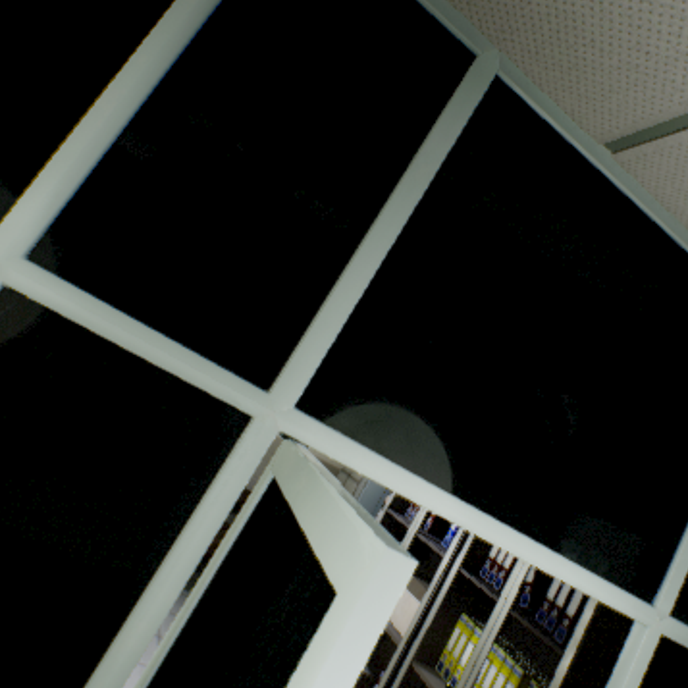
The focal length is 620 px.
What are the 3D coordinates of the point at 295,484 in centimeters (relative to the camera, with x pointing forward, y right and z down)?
(137, -9, 30)

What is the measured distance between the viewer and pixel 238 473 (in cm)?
167

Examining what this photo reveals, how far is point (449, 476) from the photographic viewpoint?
73.5 inches

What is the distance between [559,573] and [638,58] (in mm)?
1586

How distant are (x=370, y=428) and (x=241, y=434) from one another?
35 cm

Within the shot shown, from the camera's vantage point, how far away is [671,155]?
1.76 m

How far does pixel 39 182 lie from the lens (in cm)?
152

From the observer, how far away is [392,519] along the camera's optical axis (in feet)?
15.1

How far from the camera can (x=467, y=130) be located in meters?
1.83

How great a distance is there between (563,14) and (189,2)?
0.95m

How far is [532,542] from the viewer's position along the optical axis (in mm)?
1930

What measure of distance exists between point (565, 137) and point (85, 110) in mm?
1374

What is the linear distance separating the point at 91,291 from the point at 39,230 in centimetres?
17

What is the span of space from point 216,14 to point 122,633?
1541mm

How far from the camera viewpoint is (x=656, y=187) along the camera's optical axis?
6.39 feet

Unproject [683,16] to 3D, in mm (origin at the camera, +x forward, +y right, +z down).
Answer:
(1314, 801, -776)

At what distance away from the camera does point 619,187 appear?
6.51 ft

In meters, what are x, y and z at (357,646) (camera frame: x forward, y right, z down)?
(0.78, 0.02, 0.37)
